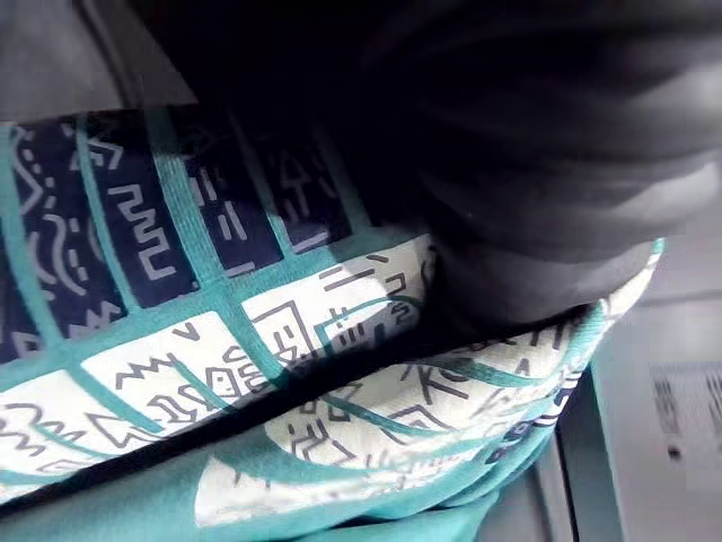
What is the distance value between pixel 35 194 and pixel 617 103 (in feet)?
0.279

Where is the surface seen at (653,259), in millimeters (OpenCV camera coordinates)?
(48, -4, 57)

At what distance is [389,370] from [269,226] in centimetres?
3.6

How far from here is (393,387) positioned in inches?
2.58

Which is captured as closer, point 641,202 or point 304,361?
point 641,202

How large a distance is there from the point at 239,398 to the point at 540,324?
61mm

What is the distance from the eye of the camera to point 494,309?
0.210 feet

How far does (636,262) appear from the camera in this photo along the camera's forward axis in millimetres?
55

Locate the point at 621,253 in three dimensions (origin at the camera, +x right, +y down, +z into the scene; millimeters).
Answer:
(38, -4, 51)

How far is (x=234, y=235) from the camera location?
0.194 ft

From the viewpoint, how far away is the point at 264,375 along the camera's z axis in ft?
0.223

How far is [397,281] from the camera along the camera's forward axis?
6.6 cm

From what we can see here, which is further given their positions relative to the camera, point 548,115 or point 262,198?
point 262,198

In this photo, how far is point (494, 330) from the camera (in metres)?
0.069

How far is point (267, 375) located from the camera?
0.224 ft

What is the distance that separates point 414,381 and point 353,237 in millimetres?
29

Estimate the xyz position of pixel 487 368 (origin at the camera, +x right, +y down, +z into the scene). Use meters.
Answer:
(0.022, 0.016, 0.062)

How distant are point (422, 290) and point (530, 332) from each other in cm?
2.2

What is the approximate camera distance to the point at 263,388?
0.070 metres

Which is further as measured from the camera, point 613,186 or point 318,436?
point 318,436
